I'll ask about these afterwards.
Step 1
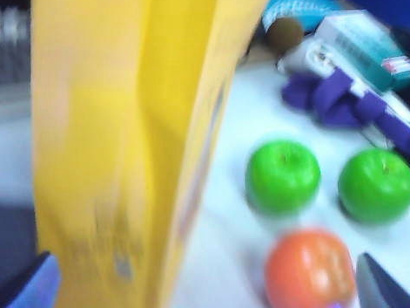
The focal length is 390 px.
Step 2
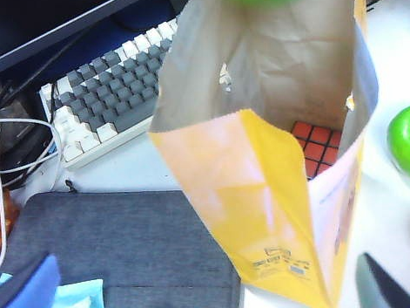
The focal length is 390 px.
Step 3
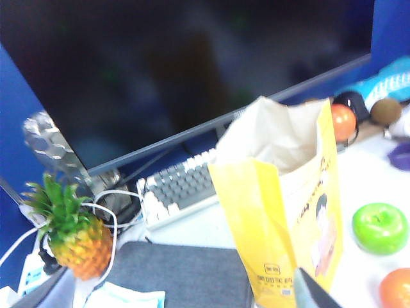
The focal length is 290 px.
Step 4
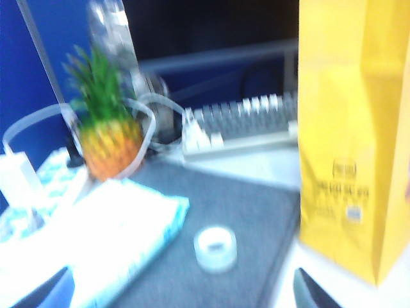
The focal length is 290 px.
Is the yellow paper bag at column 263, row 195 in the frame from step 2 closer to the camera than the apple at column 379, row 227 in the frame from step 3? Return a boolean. True
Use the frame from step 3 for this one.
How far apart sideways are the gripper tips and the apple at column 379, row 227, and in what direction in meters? 0.258 metres to the right.
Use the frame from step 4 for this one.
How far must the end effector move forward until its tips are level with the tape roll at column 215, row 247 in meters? 0.161 metres.
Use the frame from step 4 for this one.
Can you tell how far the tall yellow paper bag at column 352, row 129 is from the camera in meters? 0.241 metres.
